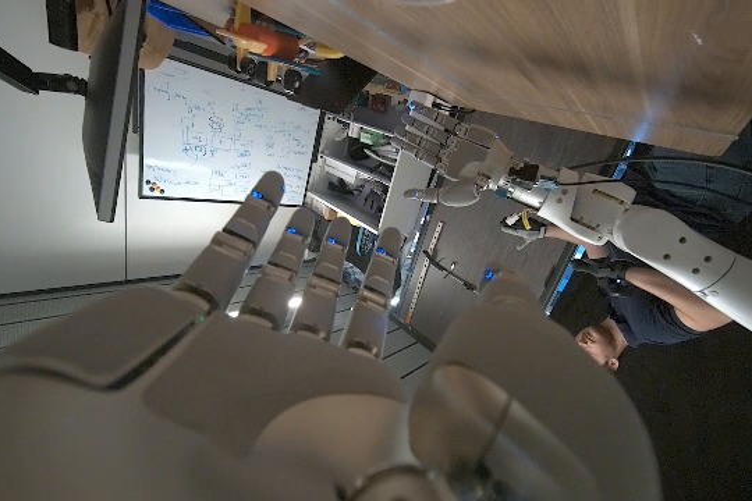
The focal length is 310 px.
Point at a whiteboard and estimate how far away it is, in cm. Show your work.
Location: (226, 131)
Opposite edges: (142, 128), (314, 136)
Size in the image = √((314 − 142)² + (136 − 128)²) = 172 px
Physical size ≈ 110.5 cm
Distance from the camera = focal length × physical size / size in the image = 310 × 110.5 / 172 = 199.2 cm
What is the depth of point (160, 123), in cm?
181.8
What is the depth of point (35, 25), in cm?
154.4
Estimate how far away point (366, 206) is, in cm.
252.8
